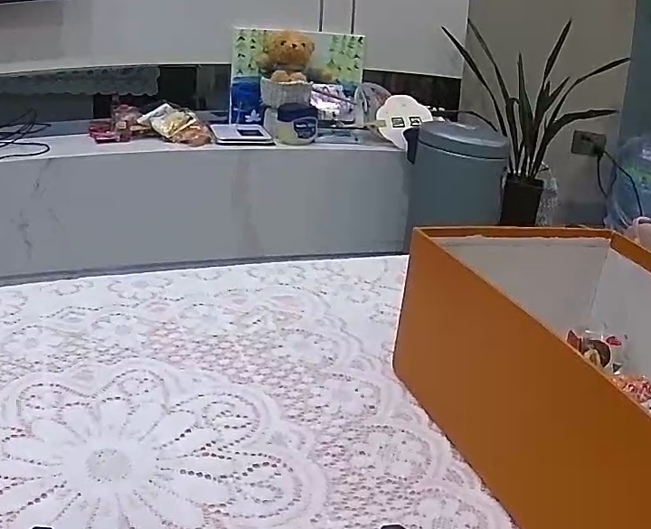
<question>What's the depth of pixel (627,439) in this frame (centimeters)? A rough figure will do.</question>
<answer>29</answer>
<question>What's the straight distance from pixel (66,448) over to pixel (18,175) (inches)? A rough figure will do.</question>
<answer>49</answer>
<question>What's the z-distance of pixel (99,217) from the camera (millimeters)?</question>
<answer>1588</answer>
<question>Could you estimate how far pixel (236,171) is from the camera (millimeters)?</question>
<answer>1669</answer>
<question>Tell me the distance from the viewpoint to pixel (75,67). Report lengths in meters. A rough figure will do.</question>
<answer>1.67</answer>
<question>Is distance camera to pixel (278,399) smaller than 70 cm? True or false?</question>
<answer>True</answer>
